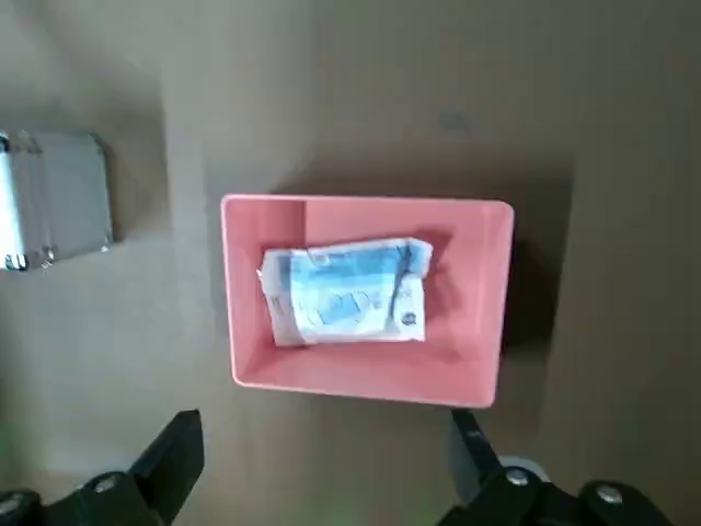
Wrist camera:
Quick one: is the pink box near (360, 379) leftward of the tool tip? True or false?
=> false
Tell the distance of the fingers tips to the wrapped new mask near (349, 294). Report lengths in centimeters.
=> 41.0 cm
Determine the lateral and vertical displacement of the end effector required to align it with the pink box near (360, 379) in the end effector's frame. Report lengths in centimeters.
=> 1.9 cm right, 13.7 cm down
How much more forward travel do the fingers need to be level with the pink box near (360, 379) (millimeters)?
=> 376 mm
